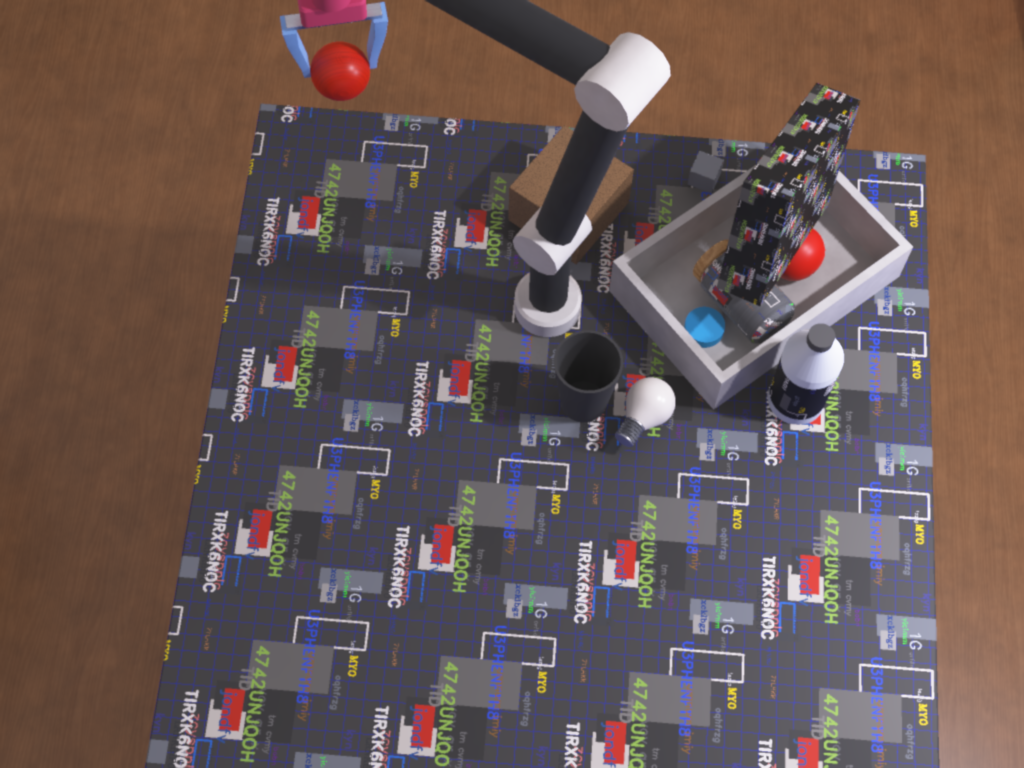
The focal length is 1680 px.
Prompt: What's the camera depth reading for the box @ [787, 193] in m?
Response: Roughly 1.81m

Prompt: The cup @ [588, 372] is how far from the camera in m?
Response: Roughly 1.99m

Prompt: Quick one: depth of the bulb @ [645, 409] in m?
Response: Roughly 1.94m

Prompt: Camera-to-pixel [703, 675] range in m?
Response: Roughly 1.86m

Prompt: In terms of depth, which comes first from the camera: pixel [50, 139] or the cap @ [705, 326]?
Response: The cap @ [705, 326]

